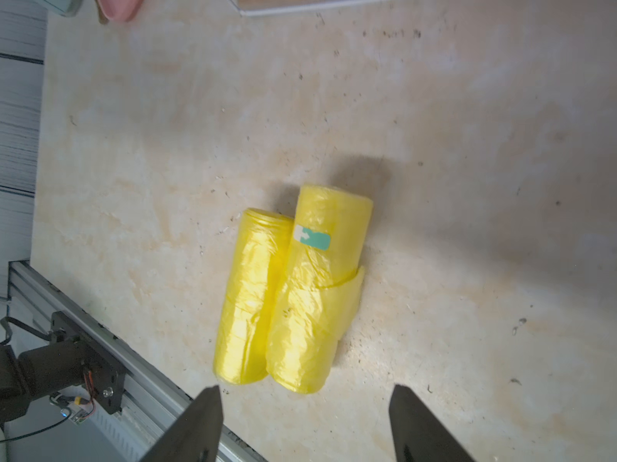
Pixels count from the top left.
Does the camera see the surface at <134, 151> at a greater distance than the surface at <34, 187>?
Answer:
no
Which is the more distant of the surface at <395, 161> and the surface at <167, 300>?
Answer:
surface at <167, 300>
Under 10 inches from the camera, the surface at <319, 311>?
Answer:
yes
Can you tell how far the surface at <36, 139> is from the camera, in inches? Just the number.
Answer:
19.7
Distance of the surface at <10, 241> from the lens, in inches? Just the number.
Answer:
19.7
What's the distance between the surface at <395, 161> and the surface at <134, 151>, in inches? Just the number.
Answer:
12.7
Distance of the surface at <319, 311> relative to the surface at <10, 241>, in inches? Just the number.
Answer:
26.4
